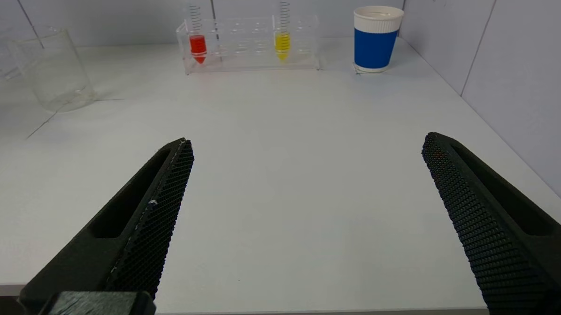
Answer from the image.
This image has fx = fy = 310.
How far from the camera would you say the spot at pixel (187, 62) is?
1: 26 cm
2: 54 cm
2

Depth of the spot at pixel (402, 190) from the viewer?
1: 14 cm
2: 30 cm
2

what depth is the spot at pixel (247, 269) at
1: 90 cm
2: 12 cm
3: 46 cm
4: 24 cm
4

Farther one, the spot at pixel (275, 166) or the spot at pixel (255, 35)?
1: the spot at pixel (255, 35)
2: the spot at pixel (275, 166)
1

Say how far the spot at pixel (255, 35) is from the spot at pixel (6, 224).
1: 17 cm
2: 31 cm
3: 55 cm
3

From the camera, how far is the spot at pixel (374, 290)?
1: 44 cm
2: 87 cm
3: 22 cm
3

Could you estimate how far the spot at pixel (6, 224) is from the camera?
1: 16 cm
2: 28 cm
2

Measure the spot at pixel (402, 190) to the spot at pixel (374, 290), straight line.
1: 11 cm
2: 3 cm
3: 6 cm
1

